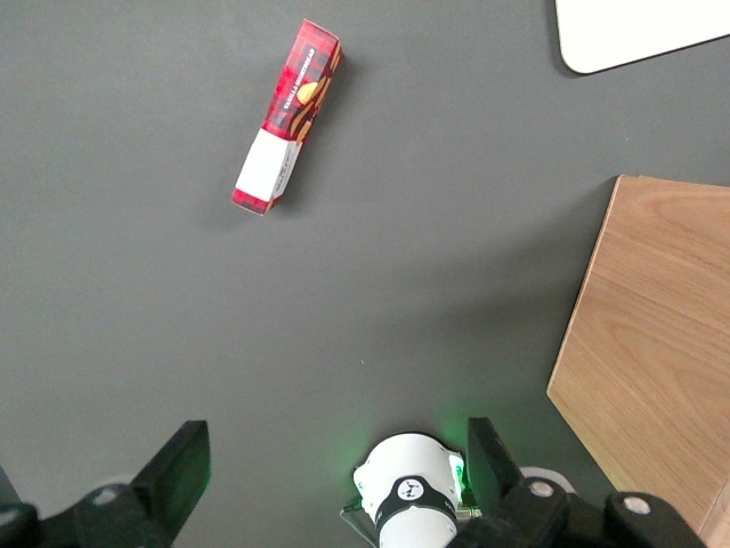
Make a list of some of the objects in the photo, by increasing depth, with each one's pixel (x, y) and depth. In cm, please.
red snack box: [303, 82]; 47.4 cm
white flat panel: [595, 35]; 54.9 cm

